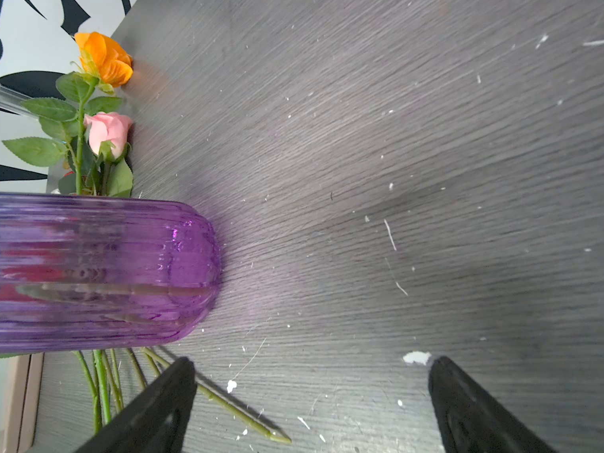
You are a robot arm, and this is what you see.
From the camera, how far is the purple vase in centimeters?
Estimated at 15.4cm.

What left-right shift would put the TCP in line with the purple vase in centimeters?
Just about 13.9cm left.

